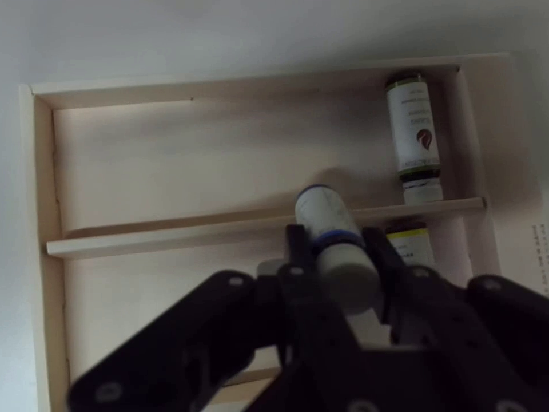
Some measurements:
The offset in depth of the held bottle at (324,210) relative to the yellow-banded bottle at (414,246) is -5.8 centimetres.
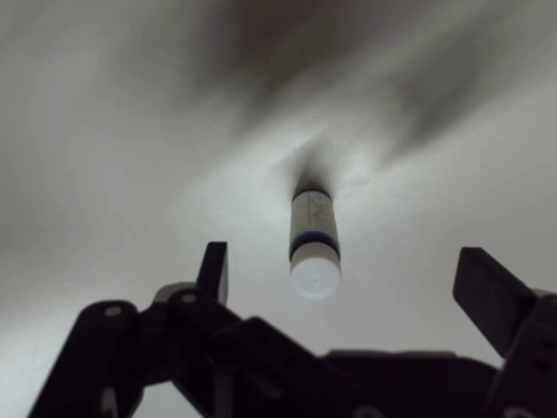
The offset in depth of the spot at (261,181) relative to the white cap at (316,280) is 6.4 centimetres.
